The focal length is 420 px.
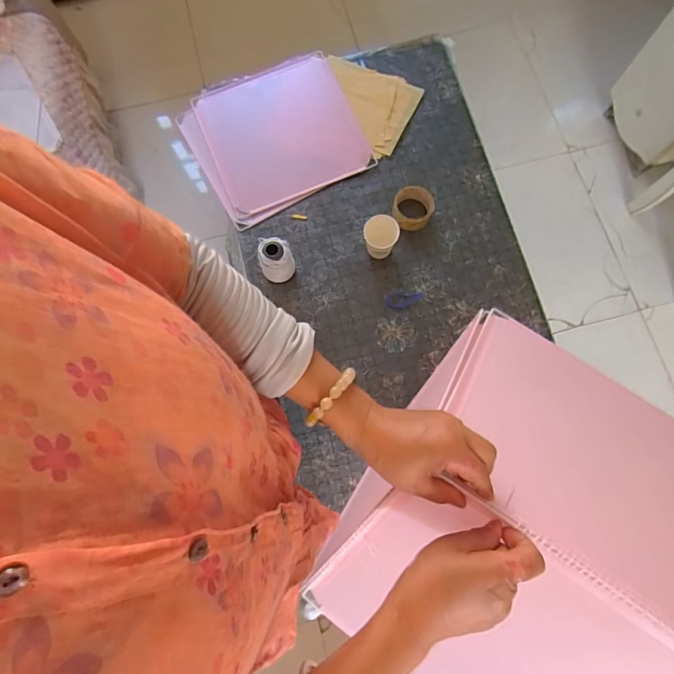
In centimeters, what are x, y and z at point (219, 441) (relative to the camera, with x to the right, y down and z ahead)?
(-6.0, 5.3, 21.2)

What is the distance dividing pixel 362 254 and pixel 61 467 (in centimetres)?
83.5

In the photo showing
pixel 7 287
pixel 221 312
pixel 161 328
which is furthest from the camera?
pixel 221 312

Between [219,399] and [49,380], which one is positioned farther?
[219,399]

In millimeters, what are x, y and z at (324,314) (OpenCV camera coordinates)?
(-27, -49, 914)

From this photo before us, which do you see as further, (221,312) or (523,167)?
(523,167)

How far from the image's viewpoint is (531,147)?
1555mm

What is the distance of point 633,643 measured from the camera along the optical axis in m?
0.405

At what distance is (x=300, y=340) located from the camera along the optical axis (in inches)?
13.78

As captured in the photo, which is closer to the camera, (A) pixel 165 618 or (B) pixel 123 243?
(A) pixel 165 618

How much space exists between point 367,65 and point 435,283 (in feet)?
2.017

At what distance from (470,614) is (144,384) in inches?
11.82

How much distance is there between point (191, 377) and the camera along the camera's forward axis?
204 mm

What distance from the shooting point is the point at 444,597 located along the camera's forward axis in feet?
1.039

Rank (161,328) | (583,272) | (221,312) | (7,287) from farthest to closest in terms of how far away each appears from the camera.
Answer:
(583,272), (221,312), (161,328), (7,287)

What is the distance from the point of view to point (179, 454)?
19.2 cm

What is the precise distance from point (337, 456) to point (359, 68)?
3.101 feet

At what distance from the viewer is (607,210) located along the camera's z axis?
150.8 cm

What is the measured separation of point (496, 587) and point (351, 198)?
2.798ft

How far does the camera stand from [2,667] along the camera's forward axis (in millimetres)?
131

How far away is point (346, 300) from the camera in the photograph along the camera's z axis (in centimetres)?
92.0

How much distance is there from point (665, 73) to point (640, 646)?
1565mm

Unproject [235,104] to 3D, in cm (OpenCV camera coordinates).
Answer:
(-25.7, -59.2, 106.1)
